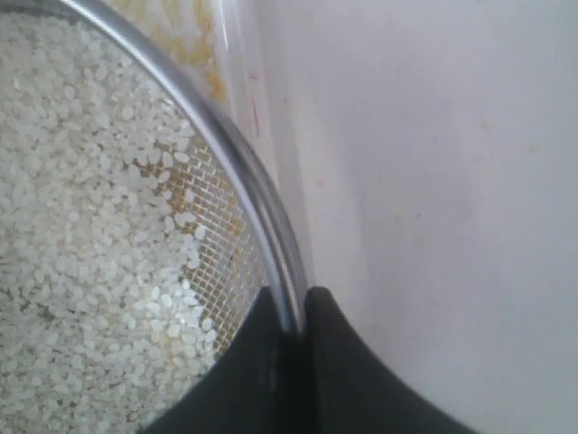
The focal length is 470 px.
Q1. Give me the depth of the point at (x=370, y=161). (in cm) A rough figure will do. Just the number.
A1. 17

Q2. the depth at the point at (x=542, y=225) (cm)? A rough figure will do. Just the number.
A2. 16

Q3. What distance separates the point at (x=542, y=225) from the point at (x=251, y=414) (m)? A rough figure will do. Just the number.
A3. 0.14

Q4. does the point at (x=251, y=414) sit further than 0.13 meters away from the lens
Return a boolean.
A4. false

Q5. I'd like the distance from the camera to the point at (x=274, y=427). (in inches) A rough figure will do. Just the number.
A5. 3

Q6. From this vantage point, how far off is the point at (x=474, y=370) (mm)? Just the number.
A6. 168

